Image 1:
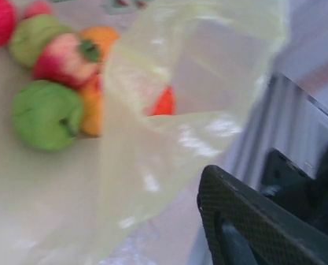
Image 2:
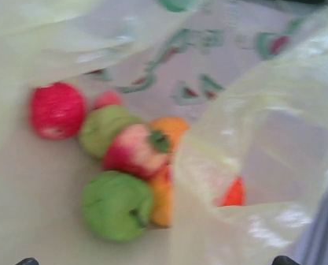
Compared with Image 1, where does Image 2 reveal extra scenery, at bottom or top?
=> top
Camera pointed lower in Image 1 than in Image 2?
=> yes
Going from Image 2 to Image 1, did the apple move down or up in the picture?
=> up
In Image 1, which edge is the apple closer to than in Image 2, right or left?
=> left
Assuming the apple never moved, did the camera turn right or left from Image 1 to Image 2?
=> left
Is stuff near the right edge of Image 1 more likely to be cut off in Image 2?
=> yes
